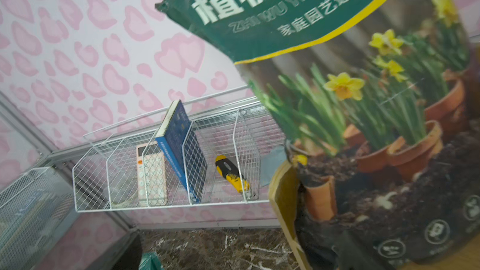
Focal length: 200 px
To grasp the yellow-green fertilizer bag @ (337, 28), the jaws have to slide right.
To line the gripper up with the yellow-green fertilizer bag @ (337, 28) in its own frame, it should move 7.1 cm to the right and 8.3 cm up.
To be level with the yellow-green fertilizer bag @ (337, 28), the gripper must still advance 9.7 cm.
